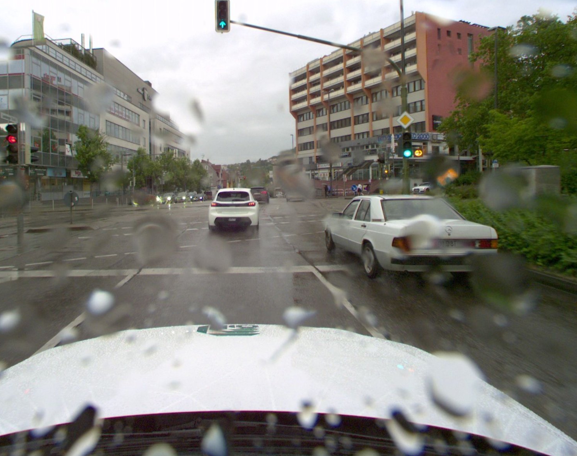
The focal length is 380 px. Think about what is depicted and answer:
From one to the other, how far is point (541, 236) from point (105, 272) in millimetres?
7437

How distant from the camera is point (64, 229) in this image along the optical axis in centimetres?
1223

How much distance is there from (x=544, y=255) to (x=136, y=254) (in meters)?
7.64

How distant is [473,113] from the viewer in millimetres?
32983

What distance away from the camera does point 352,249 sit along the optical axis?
7558 millimetres

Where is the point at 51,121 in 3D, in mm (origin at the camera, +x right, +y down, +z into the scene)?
(-26806, -11664, 37601)

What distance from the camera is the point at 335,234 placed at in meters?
8.57

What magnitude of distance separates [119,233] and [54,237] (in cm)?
197

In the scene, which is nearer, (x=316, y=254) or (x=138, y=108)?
(x=316, y=254)

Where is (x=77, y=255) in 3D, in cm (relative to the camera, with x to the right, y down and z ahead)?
(-476, 64, 790)

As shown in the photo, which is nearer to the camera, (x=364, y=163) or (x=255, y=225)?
(x=255, y=225)

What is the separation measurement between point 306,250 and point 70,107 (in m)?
45.1

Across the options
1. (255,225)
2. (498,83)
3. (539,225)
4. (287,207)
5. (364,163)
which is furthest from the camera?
(364,163)

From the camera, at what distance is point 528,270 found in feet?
22.9

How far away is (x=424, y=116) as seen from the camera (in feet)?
225

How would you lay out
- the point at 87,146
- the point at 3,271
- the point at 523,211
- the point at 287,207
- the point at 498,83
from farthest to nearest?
the point at 87,146, the point at 498,83, the point at 287,207, the point at 523,211, the point at 3,271

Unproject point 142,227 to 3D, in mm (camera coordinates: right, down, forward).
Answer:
(-5486, -2, 13446)

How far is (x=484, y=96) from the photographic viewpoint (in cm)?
3588

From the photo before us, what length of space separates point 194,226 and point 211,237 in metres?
2.64

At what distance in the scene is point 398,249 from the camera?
18.8ft

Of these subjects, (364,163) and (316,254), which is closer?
(316,254)

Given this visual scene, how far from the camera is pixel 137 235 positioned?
11.5 metres

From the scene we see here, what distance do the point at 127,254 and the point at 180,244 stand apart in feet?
5.50
